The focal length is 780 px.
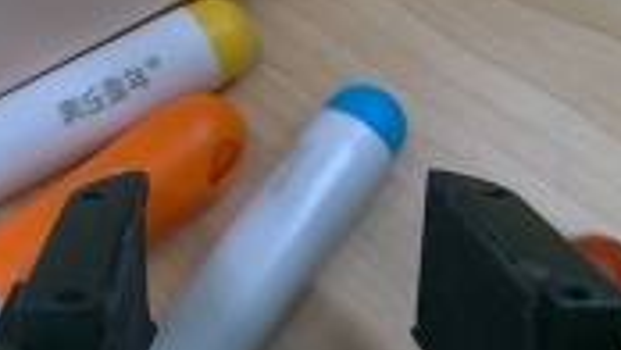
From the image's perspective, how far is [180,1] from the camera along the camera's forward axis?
0.14 m

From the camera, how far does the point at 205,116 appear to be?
0.12 meters

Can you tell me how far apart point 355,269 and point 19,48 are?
6.3 centimetres

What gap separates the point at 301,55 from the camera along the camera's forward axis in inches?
5.66

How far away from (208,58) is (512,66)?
0.06 metres

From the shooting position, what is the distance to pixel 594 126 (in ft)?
0.47

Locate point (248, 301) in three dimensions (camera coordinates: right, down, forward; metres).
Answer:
(-0.009, 0.018, 0.112)

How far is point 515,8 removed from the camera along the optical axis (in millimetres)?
152

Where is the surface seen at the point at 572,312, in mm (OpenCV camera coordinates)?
(22, 12, 69)

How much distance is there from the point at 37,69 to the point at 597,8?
4.11 inches

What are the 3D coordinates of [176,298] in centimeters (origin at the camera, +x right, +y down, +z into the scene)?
(-2.0, 1.8, 11.4)

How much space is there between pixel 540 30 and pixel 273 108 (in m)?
0.05

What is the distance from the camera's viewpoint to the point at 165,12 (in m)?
0.13

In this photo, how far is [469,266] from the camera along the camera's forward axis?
3.30 inches

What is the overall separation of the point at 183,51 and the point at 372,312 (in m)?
0.05

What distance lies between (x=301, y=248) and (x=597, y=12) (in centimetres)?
7.9

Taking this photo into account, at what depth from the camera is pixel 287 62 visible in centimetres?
14.3

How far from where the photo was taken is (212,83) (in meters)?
0.13
